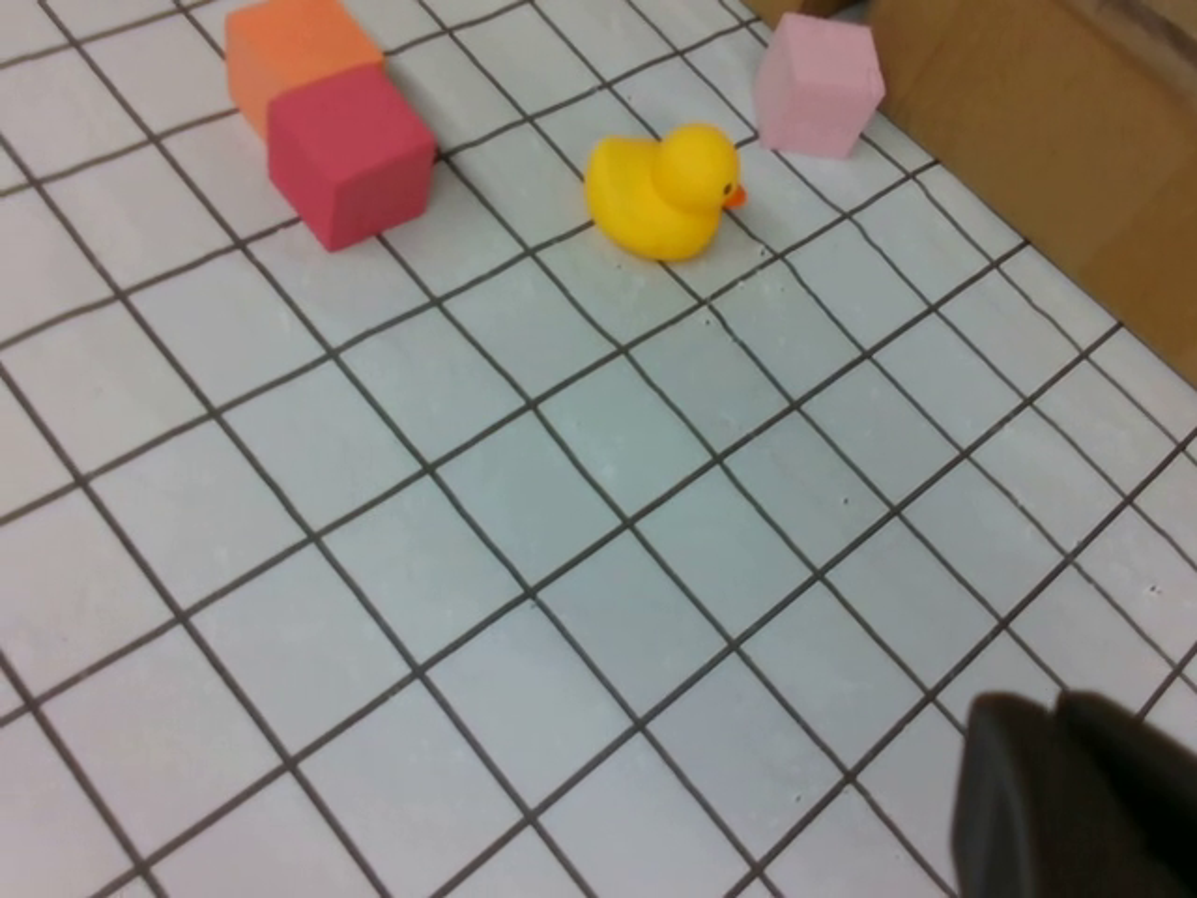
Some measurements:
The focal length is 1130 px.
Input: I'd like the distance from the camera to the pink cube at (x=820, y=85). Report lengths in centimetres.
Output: About 41.0 centimetres from the camera.
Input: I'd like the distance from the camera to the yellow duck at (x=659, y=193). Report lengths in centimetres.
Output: About 37.9 centimetres from the camera.
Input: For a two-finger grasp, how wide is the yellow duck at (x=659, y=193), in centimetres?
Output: roughly 5.2 centimetres
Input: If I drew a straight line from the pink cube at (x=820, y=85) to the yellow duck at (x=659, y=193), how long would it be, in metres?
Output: Roughly 0.082 metres.
